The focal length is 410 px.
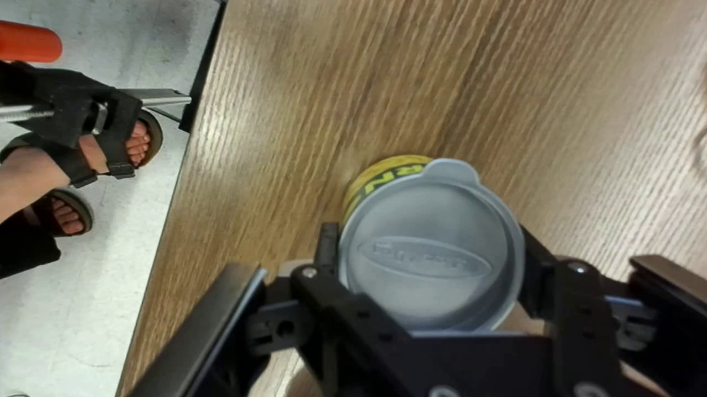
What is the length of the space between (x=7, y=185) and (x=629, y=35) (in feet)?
2.374

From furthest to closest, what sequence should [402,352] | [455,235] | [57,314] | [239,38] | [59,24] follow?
[57,314], [59,24], [239,38], [455,235], [402,352]

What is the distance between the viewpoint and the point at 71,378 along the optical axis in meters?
1.019

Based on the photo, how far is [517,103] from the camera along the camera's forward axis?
7.57 inches

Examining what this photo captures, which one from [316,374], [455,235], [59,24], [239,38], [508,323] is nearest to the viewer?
[316,374]

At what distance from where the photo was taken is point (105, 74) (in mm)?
790

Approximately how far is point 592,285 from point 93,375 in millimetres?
1230

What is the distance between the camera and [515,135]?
0.196 m

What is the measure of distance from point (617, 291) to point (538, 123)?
100mm

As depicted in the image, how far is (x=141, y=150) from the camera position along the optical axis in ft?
2.079

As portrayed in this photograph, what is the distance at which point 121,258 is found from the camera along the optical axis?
0.918 m

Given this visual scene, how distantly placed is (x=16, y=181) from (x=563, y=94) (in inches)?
27.24

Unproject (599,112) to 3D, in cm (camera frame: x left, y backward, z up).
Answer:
(-11.8, -19.6, 4.3)

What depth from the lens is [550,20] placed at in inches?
7.21

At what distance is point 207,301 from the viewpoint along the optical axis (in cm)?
10.4

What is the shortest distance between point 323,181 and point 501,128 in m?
0.090

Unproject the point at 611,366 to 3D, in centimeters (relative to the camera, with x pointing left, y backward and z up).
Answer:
(-4.7, -7.5, -3.1)

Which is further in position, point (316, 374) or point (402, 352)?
point (316, 374)

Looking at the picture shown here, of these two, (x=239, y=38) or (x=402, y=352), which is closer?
(x=402, y=352)

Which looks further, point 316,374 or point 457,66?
point 457,66

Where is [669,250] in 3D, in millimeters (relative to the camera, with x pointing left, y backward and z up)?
(-168, -217, -27)

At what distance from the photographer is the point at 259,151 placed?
7.63 inches
